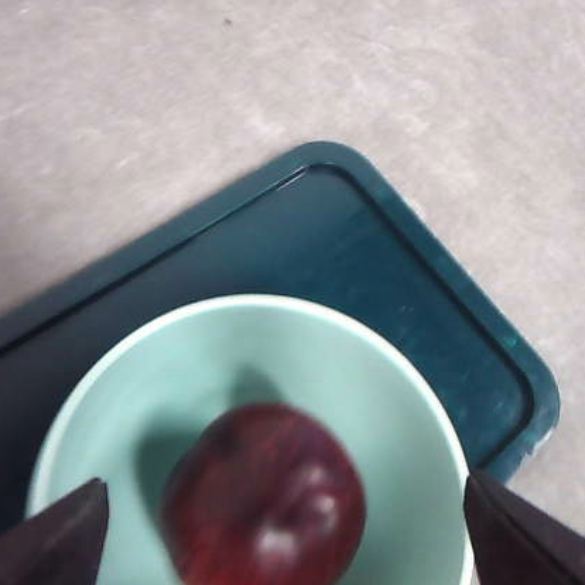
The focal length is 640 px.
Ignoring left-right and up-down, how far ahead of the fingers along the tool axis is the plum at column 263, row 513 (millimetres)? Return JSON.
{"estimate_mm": 41}

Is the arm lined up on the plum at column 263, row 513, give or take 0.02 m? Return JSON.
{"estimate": false}

